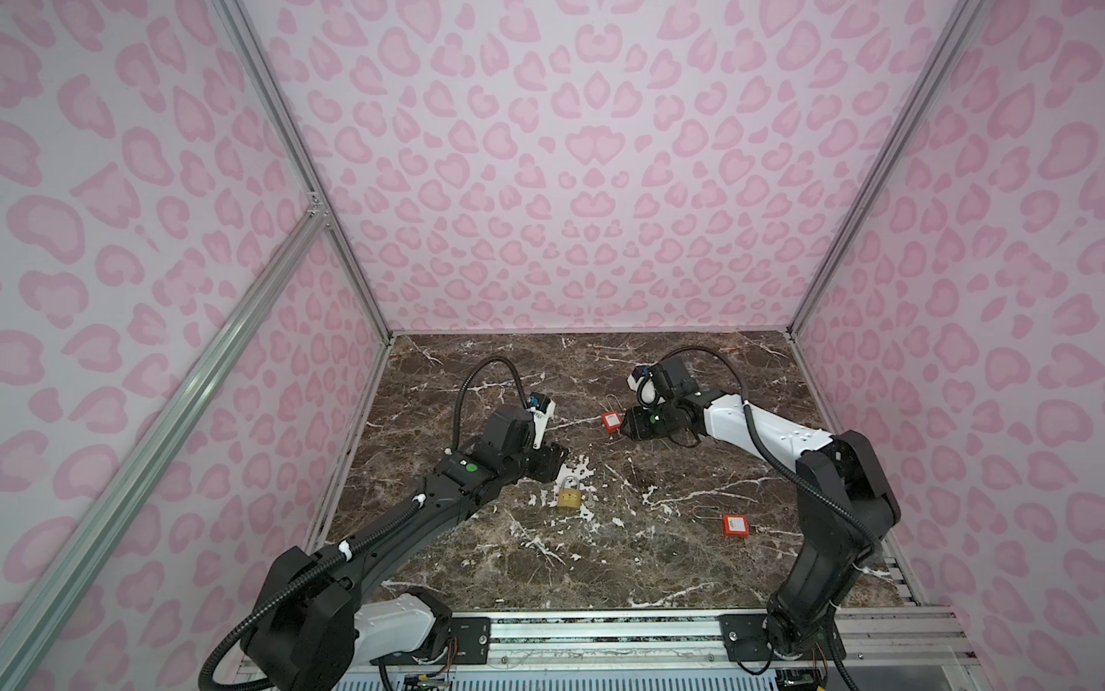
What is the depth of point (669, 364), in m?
0.748
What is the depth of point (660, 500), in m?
0.914
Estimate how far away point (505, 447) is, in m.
0.639
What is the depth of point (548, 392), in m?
1.097
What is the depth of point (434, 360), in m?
1.174
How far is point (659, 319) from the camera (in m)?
1.253
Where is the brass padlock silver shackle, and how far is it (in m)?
(570, 490), 0.933 m
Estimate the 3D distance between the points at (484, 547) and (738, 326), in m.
0.916
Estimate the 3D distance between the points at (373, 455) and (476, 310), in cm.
46.5
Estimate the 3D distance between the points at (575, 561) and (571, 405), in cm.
36.8
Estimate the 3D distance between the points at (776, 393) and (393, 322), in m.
1.061
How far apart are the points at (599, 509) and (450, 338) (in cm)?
63.7
